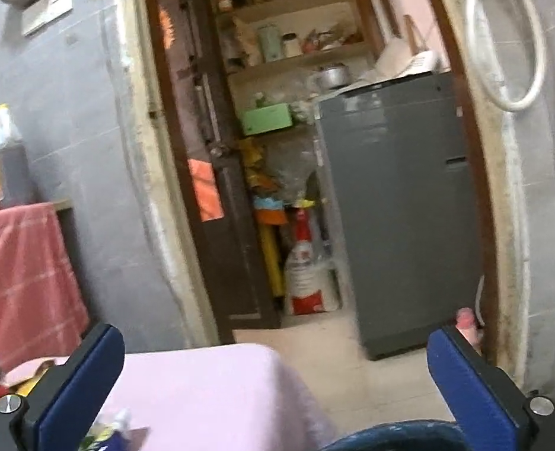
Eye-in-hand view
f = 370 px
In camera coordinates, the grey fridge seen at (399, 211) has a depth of 103.2 centimeters.
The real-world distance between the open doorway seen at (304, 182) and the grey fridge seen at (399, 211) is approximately 87.3 centimeters.
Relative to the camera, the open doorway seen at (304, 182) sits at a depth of 185.7 centimeters.
